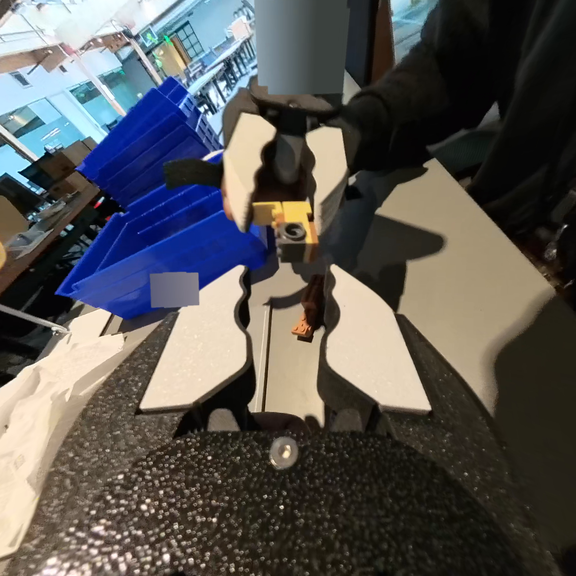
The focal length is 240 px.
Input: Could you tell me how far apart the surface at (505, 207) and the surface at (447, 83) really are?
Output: They're about 17.3 centimeters apart.
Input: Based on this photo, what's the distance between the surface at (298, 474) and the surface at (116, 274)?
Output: About 36.0 centimeters, straight-line.
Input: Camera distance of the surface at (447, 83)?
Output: Roughly 28.3 centimeters from the viewpoint.
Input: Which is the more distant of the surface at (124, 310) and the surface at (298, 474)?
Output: the surface at (124, 310)
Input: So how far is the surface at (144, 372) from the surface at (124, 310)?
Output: 38.9 centimeters or so.
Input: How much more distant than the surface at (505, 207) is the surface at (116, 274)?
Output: 9.0 centimeters more distance.
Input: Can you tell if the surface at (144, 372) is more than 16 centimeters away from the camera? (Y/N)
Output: N.
